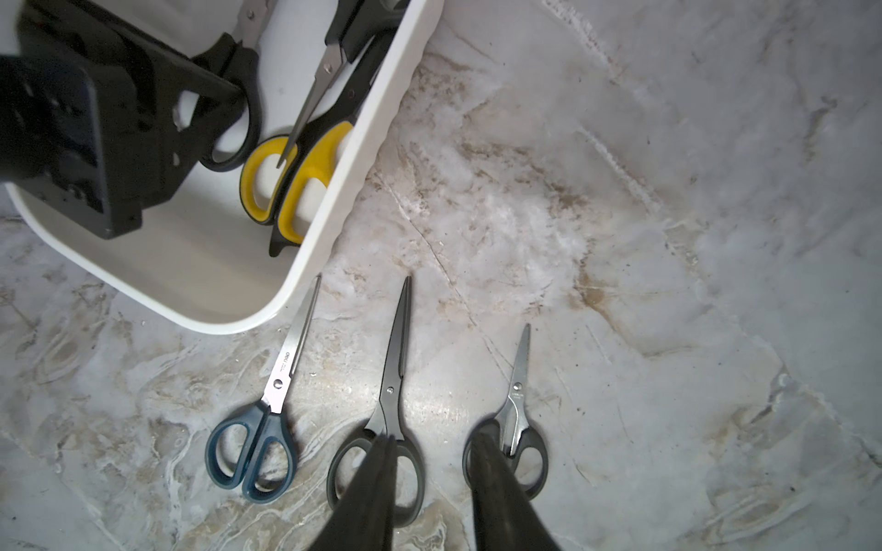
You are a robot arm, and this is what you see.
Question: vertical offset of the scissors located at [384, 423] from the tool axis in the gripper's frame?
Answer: 0.102 m down

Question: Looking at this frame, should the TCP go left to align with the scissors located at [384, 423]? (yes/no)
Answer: yes

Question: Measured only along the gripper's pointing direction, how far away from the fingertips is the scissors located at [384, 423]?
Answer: 0.092 m

